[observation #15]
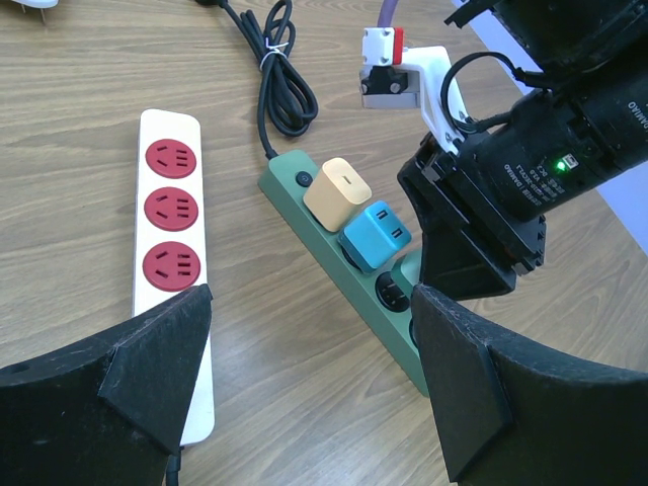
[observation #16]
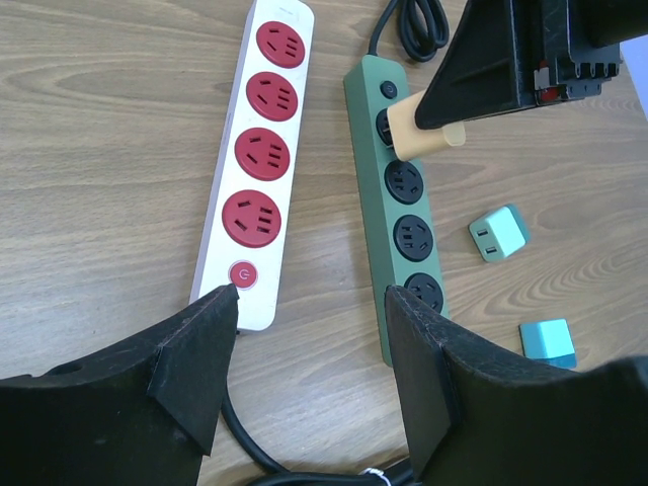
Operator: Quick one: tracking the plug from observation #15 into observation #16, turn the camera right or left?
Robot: right
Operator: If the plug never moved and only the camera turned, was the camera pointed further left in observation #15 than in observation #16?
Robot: no
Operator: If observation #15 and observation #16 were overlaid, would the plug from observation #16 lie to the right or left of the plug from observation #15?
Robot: right
